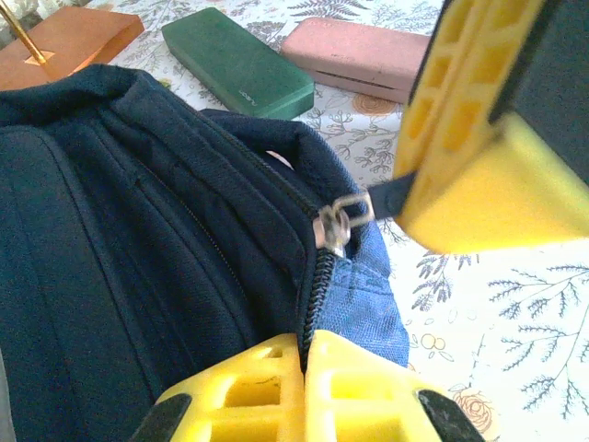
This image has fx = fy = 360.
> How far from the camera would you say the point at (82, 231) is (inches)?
6.0 in
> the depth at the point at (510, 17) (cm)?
7.0 cm
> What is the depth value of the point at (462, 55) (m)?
0.081 m
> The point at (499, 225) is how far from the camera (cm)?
7.7 cm
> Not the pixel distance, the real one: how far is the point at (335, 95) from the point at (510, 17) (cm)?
28.0 cm
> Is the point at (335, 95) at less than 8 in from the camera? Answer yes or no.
No
